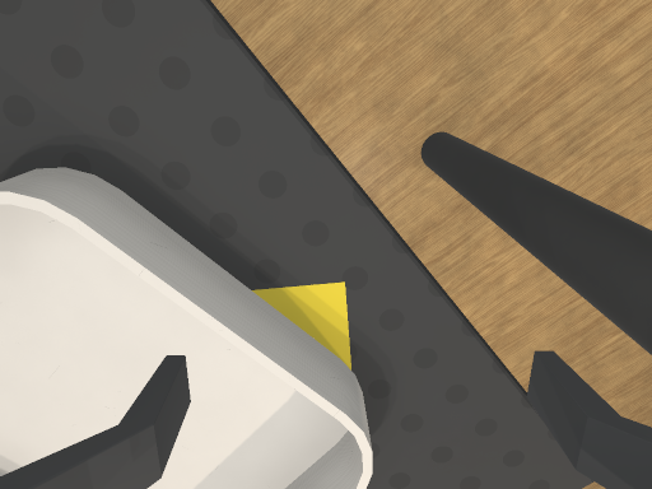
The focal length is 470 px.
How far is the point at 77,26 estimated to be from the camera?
0.745 feet

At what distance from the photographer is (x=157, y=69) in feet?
0.772

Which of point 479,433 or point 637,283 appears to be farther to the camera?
point 637,283

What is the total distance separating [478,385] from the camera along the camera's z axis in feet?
1.023

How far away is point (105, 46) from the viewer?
0.231 m

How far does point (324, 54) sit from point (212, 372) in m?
0.878

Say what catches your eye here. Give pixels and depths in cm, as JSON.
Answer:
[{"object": "bin", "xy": [125, 327], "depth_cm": 28.3}]

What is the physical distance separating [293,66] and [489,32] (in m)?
0.433

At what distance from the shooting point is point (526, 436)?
32.9cm

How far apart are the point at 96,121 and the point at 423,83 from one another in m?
0.921

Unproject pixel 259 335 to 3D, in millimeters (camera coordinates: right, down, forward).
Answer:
(-35, 48, 248)

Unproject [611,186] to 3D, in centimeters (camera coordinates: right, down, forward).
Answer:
(70.3, -14.3, 114.8)

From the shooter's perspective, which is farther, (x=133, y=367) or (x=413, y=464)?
(x=413, y=464)

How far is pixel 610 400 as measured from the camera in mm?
1384

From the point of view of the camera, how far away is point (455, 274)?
121.8 centimetres

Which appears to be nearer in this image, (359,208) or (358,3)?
(359,208)

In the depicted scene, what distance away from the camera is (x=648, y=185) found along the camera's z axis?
1150 millimetres

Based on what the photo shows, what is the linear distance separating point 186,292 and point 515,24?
1.043 metres
